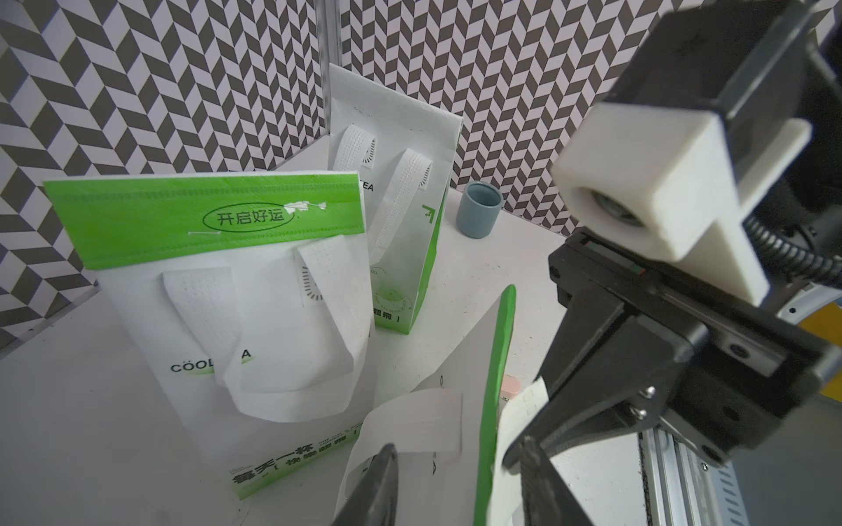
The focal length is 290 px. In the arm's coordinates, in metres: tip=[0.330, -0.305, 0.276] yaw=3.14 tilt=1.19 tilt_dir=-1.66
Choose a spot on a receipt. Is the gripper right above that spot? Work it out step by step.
Receipt: pixel (517, 416)
Where the gripper would land: (396, 521)
Error right in the picture ≈ 0.026 m
Error up in the picture ≈ 0.012 m
Picture right, in the arm's axes = (cos(yaw), sin(yaw)) = (cos(3.14), sin(3.14)) = (-1.000, 0.002)
Picture up, in the arm's axes = (-sin(yaw), cos(yaw)) = (-0.002, -1.000)
Move = error right × picture right + error up × picture up = 0.026 × (-1.000, 0.002) + 0.012 × (-0.002, -1.000) = (-0.026, -0.012) m
New position = tip + move = (0.330, -0.305) + (-0.026, -0.012) = (0.304, -0.317) m
Length of the move = √((-0.026)² + (-0.012)²) = 0.029 m
Lined up (within 0.02 m)? 0.029 ≥ 0.02, so no
